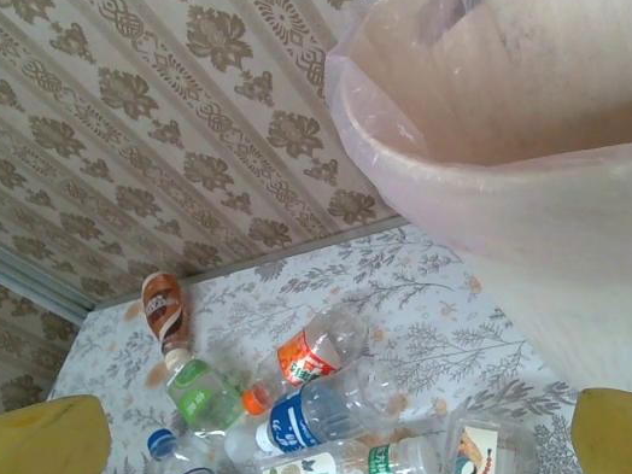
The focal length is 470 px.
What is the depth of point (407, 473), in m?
0.370
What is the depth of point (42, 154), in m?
0.626
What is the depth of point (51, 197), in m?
0.698
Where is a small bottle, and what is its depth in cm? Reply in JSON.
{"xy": [332, 343], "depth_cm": 49.0}
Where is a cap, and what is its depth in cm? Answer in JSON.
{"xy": [159, 440], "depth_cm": 53.8}
